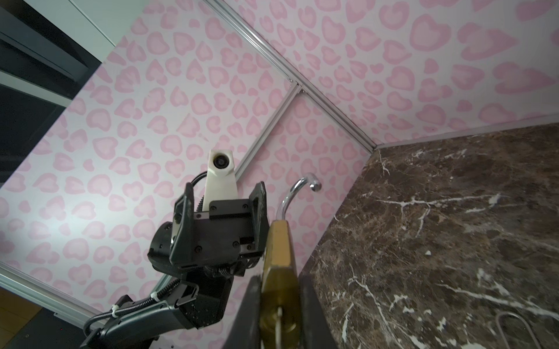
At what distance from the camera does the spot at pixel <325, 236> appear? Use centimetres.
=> The spot at pixel <325, 236> sits about 72.6cm away.
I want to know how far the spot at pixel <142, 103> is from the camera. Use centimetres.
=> The spot at pixel <142, 103> sits about 67.0cm away.
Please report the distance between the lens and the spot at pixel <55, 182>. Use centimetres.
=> I'd estimate 62.0cm.
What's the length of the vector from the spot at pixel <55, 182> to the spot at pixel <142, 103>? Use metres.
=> Just about 0.351m.
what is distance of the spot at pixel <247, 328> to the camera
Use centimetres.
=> 6.4cm or so.
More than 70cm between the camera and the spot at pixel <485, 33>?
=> No
